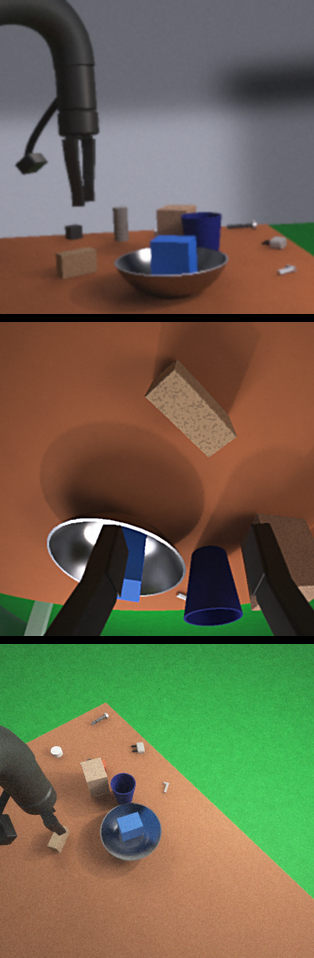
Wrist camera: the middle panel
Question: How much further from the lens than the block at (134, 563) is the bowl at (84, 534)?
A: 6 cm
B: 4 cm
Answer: A

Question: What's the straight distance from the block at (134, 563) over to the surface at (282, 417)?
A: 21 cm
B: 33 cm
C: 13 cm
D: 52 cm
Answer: A

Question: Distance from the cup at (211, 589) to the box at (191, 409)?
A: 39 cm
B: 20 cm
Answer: B

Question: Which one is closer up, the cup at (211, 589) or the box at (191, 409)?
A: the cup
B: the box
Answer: B

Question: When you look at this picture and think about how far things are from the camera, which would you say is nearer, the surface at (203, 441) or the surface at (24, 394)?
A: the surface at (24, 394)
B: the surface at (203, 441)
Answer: B

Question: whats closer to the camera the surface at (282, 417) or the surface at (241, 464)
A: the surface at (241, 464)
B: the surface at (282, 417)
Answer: B

